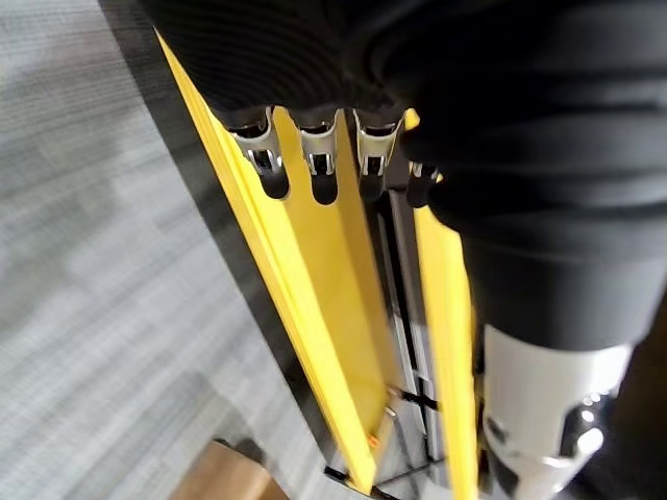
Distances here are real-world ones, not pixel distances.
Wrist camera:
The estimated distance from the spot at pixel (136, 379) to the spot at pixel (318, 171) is 61.6cm.
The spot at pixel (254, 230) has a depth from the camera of 55.7cm.
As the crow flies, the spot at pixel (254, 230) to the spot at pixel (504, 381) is 52.6cm.
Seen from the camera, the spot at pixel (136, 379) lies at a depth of 59.8cm.
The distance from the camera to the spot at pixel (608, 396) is 6.5cm.
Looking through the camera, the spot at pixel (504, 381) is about 7.2cm away.
